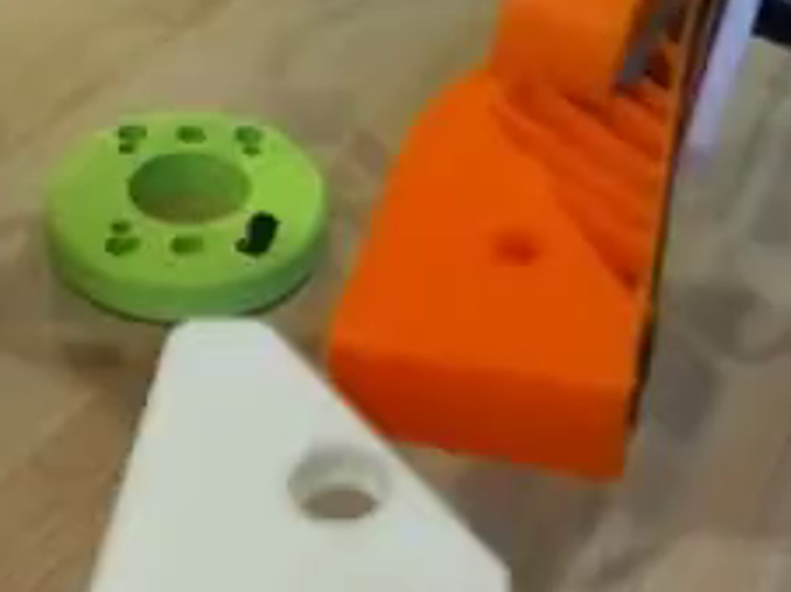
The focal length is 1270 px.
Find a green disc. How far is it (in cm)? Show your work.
Location: (187, 187)
Opposite edges: (47, 217), (323, 217)
Apparent size = 323 - 47 = 276 px
Actual size ≈ 8.3 cm
Distance from the camera = focal length * actual size / apparent size = 1270 * 8.3 / 276 = 38.2 cm
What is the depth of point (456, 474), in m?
0.354
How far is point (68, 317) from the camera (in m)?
0.380
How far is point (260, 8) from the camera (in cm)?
53.3
